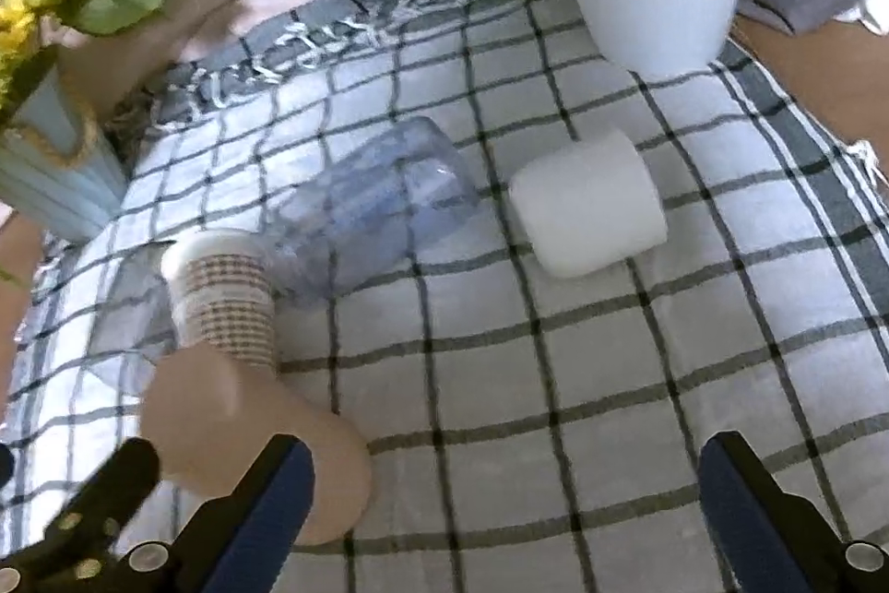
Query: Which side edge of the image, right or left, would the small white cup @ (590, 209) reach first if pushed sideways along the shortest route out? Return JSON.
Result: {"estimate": "right"}
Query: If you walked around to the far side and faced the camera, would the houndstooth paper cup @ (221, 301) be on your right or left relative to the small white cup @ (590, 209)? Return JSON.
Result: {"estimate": "right"}
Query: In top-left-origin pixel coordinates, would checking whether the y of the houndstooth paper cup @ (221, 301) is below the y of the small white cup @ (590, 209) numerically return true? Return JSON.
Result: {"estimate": "no"}
